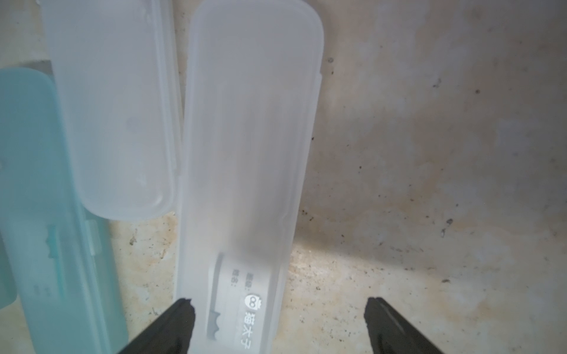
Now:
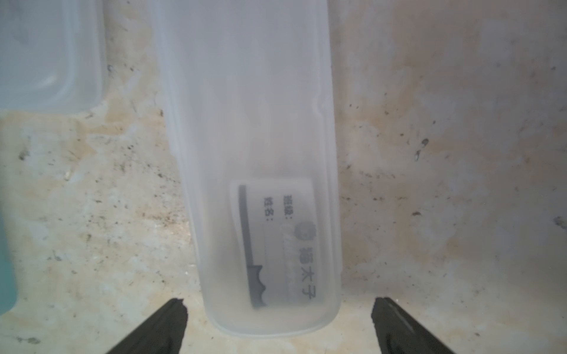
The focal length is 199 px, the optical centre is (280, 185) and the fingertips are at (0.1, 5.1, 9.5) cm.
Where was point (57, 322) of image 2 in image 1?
out of view
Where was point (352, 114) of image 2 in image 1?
[381, 202]
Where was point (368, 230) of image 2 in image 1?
[402, 294]
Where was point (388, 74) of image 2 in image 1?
[411, 169]
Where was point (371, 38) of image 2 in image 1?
[394, 142]
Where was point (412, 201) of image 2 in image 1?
[441, 271]
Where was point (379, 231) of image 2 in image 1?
[412, 295]
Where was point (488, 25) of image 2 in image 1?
[503, 124]
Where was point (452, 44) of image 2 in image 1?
[469, 141]
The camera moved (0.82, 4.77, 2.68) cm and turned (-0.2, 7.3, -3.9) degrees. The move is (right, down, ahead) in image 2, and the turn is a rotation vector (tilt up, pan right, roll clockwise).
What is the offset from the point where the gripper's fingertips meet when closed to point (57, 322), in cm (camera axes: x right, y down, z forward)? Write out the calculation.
Same point in image 1: out of view, so can't triangulate
Depth by eye: about 12.8 cm
Right of the camera: about -14.4 cm
Down from the camera: about 8.2 cm
Offset = (right, down, depth) - fingertips = (-14.4, 8.2, 12.8) - (0.1, 5.1, 9.5) = (-14.5, 3.1, 3.3) cm
If I closed now, would that point be between the fingertips? no
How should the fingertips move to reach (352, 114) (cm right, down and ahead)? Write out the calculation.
Same point in image 1: (381, 202)
Lens distortion: small
Corrected for the turn = (381, 202) rotated by (0.2, -7.3, 3.9) degrees = (350, 206)
Shift in y = 206 - 114 = 92 px
Pixels from centre = 206 - 185 = 21 px
Depth = (focal length * move down - pixels from centre * move ahead) / shift = (199 * 4.77 - 21 * 2.68) / 92 = (949.23 - 56.28) / 92 = 892.95 / 92 = 9.7 cm
Right of the camera: about 3.5 cm
Down from the camera: about -3.3 cm
Offset = (right, down, depth) - fingertips = (3.5, -3.3, 9.7) - (0.1, 5.1, 9.5) = (3.4, -8.4, 0.2) cm
If I closed now, would that point be between the fingertips? no
